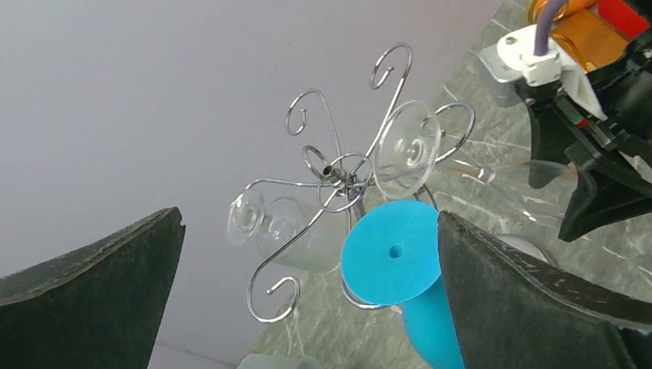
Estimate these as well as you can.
What's the depth of point (484,353) in this frame? The camera is separated from point (484,353) by 4.2in.
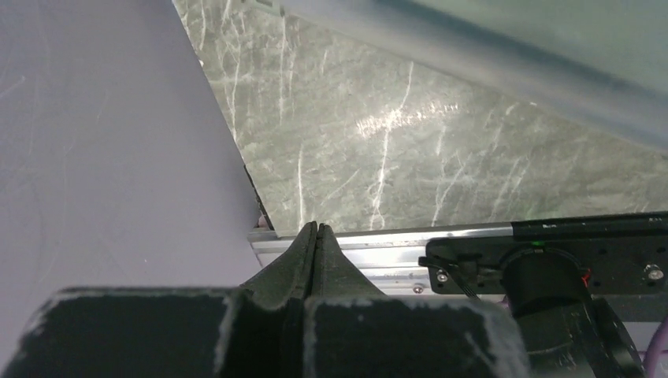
What's the depth of point (220,85) in this frame? The camera is separated from point (220,85) by 12.1in.
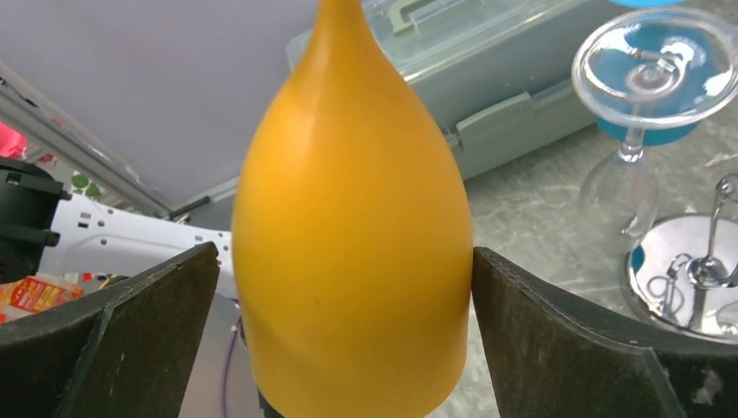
What's the depth of point (562,297) in this frame? The camera is separated from point (562,297) by 3.9in.
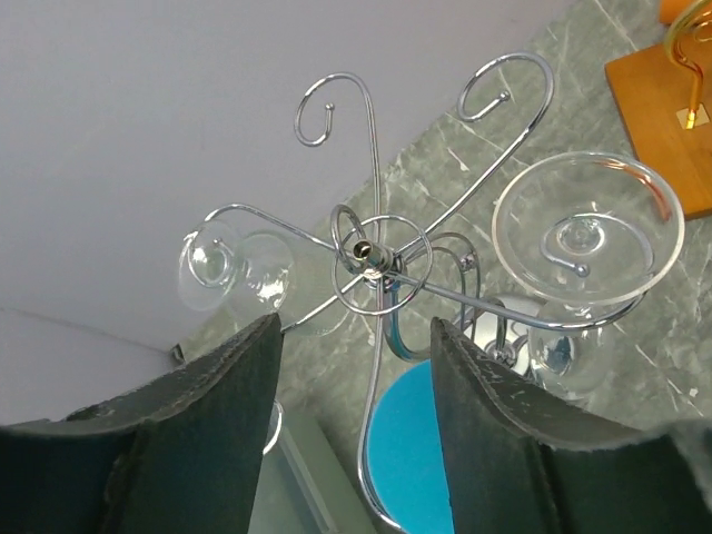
What's the depth of point (626,101) in this frame? The camera is separated from point (626,101) by 20.8in.
